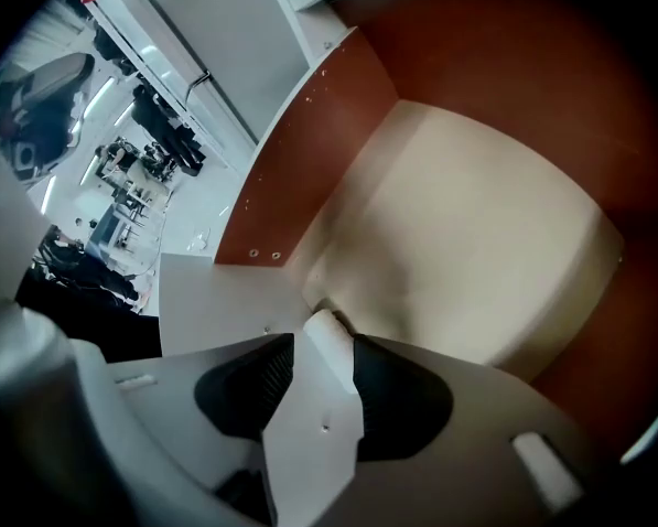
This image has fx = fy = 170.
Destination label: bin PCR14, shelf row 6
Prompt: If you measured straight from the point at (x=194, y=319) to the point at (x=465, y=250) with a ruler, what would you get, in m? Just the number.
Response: 0.233

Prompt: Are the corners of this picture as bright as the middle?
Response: No, the corners are mostly much darker than the middle.

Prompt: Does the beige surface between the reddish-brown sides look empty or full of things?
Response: Empty

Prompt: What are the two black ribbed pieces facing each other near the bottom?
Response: Gripper fingertips

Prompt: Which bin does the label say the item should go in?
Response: The label says it should go in bin PCR14.

